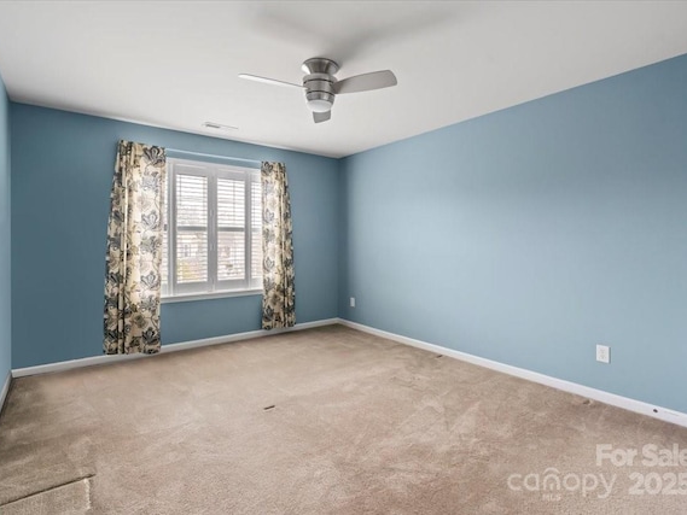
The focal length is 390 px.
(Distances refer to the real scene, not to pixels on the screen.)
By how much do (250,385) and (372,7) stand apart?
2.97m

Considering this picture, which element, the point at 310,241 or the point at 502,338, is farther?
the point at 310,241

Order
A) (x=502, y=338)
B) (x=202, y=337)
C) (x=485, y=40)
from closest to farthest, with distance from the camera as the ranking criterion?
1. (x=485, y=40)
2. (x=502, y=338)
3. (x=202, y=337)

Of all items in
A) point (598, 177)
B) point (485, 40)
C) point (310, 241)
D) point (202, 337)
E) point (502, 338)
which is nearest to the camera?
point (485, 40)

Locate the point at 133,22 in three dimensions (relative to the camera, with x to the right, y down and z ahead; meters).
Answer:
(-1.22, -1.37, 2.21)

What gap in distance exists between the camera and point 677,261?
273 centimetres

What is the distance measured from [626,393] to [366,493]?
2273 millimetres

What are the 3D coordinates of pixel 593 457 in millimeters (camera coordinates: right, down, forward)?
(1454, 1168, 2286)

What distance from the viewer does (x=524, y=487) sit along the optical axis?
2004 mm

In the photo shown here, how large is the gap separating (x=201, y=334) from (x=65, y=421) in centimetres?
194

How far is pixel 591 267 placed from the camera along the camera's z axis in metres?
3.16

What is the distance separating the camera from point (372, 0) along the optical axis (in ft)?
6.72

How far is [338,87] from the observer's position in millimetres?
2605

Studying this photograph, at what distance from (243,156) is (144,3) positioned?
9.25 ft

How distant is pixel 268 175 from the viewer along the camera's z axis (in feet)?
16.5

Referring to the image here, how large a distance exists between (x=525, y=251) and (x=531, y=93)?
1.38m

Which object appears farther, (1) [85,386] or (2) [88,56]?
(1) [85,386]

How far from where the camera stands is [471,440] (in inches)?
96.5

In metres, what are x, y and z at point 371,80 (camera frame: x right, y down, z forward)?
(0.17, -1.12, 2.43)

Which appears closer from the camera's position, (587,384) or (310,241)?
(587,384)

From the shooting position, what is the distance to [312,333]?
5.23 meters

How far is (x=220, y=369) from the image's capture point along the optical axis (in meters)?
3.78

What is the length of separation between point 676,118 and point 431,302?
8.63 feet
